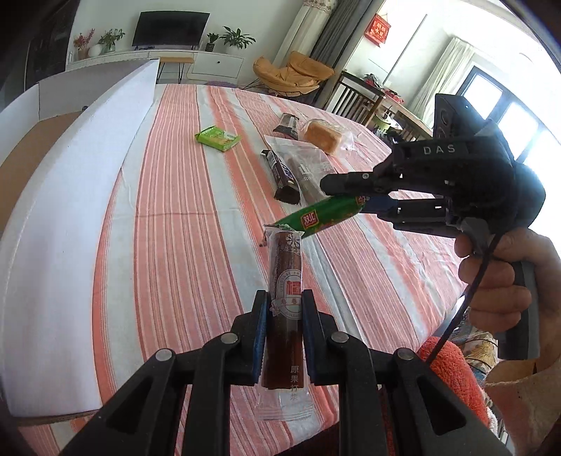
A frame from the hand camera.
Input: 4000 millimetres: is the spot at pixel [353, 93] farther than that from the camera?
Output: no
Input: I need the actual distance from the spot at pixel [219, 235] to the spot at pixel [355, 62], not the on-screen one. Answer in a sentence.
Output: I'd say 2750 millimetres.
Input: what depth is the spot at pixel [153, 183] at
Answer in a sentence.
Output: The spot at pixel [153, 183] sits about 199 millimetres away.
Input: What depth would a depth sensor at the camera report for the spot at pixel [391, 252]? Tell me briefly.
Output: Around 286 millimetres.
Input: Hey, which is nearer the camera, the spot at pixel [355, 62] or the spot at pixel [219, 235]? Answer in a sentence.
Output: It's the spot at pixel [219, 235].
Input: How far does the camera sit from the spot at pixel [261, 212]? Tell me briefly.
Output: Close to 233 millimetres.
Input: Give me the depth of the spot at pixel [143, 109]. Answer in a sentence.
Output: That's 251 millimetres.
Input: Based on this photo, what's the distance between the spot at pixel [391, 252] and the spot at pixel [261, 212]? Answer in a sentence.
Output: It comes to 192 millimetres.
